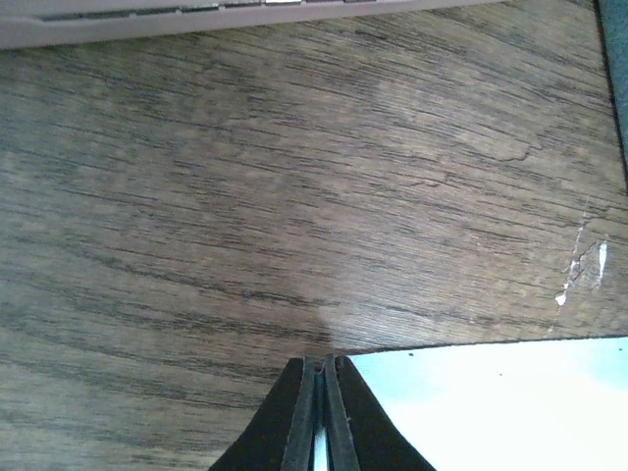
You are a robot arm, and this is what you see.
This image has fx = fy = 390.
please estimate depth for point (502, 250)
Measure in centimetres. around 10.7 cm
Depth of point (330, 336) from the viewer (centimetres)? around 9.8 cm
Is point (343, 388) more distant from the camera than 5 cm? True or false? true
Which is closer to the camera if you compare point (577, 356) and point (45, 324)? point (45, 324)
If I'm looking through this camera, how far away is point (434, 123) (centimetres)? around 9.8 cm
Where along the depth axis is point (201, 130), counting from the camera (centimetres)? around 8.6 cm
